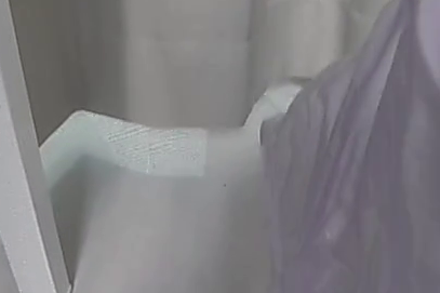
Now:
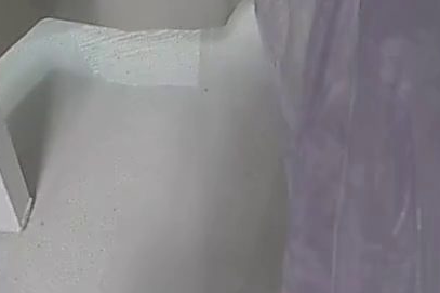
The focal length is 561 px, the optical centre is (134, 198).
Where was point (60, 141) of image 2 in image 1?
[94, 228]
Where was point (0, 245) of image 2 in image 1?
out of view
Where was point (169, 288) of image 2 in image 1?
out of view
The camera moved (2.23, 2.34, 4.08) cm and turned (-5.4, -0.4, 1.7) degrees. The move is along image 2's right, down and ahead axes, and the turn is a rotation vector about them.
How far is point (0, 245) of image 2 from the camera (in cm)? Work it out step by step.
In image 1: out of view, so can't triangulate
Estimated depth ≈ 31.9 cm
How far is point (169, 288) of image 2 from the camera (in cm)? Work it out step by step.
In image 1: out of view, so can't triangulate
Estimated depth ≈ 29.2 cm
